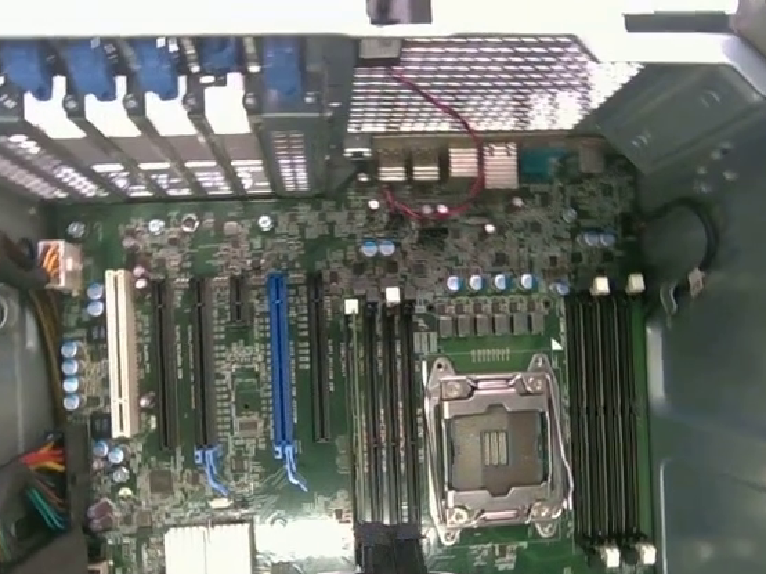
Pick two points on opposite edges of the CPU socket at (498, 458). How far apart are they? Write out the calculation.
Real size ≈ 8.4 cm
Endpoints: (495, 374), (502, 523)
Apparent size = √((502 - 495)² + (523 - 374)²) = 149 px
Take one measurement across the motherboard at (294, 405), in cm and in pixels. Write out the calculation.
Real size ≈ 32.1 cm
Endpoints: (71, 417), (643, 388)
Apparent size = √((643 - 71)² + (417 - 388)²) = 573 px
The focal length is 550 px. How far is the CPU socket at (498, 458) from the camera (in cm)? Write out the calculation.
Depth = focal length × real size / apparent size = 550 × 8.4 / 149 = 31.0 cm
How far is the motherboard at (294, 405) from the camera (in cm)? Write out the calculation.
Depth = focal length × real size / apparent size = 550 × 32.1 / 573 = 30.8 cm
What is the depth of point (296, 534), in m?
0.30
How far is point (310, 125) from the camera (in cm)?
20.1
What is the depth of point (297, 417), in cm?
30.1
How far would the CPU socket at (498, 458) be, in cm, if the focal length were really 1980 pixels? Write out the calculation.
Depth = focal length × real size / apparent size = 1980 × 8.4 / 149 = 111.6 cm
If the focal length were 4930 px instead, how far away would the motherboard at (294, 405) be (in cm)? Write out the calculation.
Depth = focal length × real size / apparent size = 4930 × 32.1 / 573 = 276.2 cm
